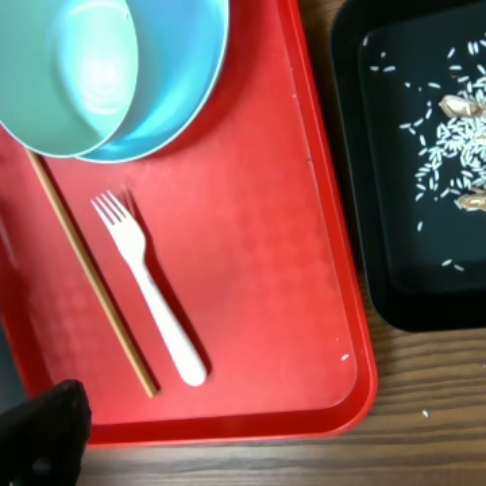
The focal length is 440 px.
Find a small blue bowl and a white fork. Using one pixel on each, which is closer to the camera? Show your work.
Small blue bowl: at (181, 26), depth ≈ 28.2 cm
White fork: at (123, 228), depth ≈ 32.5 cm
Depths: 28.2 < 32.5
Answer: small blue bowl
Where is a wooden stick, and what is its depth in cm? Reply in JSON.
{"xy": [100, 289], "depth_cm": 34.5}
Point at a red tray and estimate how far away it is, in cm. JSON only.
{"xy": [235, 193], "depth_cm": 30.3}
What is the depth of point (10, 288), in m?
0.368
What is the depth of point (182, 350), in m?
0.333
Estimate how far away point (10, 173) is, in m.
0.348
